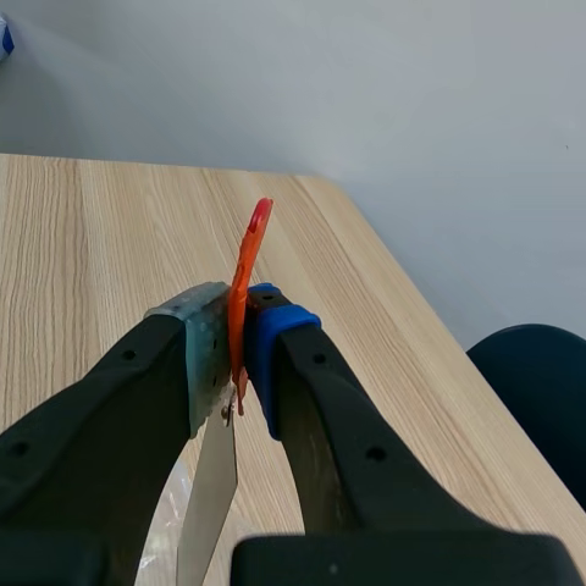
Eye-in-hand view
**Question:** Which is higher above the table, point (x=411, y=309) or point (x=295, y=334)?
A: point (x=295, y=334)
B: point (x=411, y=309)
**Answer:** A

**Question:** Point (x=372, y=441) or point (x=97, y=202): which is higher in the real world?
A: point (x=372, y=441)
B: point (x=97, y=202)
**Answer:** A

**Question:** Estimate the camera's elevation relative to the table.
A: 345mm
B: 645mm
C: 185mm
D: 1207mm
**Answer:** A

